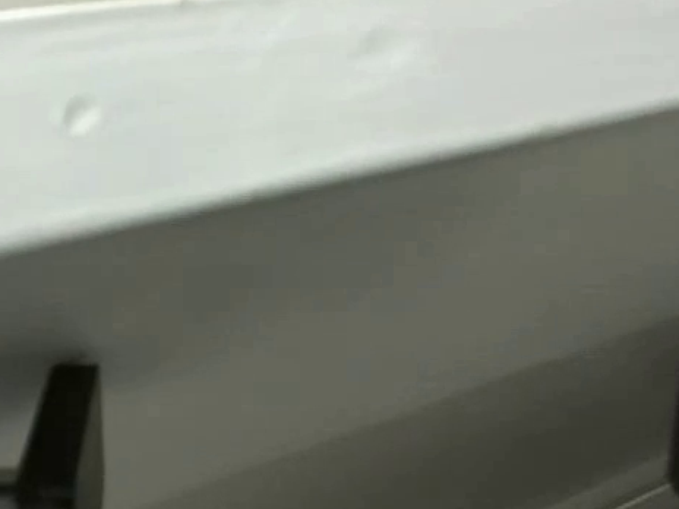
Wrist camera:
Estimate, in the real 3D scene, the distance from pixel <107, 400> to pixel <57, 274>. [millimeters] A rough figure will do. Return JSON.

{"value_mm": 41}

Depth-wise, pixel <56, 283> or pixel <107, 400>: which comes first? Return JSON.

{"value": "pixel <56, 283>"}

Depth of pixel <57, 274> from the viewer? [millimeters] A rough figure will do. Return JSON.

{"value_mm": 132}

